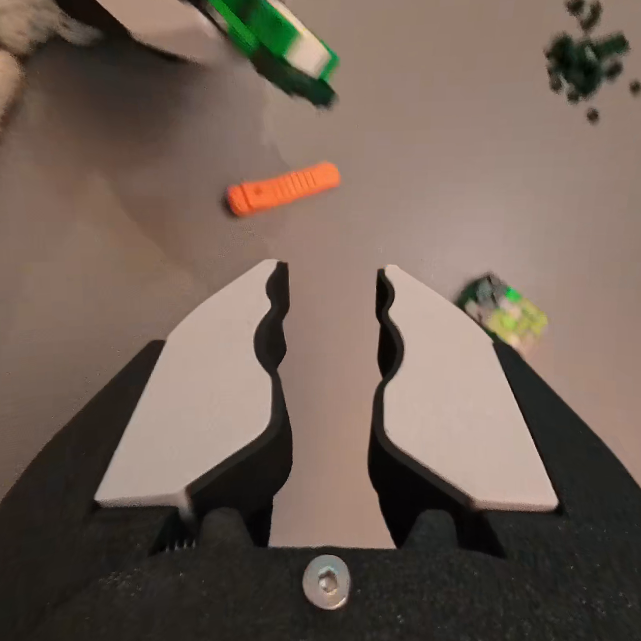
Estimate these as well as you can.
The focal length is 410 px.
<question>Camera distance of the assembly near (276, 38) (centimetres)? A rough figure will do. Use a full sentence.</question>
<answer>In this image, the depth of the assembly near (276, 38) is roughly 13 cm.</answer>
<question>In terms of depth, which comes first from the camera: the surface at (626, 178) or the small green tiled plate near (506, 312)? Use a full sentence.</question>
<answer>Of the surface at (626, 178) and the small green tiled plate near (506, 312), the one in front from the camera's view is the small green tiled plate near (506, 312).</answer>
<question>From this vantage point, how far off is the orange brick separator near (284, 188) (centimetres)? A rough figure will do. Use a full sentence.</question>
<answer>The camera sees the orange brick separator near (284, 188) at a depth of 26 cm.</answer>
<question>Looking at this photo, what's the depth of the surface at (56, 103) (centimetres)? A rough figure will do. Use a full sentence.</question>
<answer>As far as I can tell, the surface at (56, 103) is 25 cm from the camera.</answer>
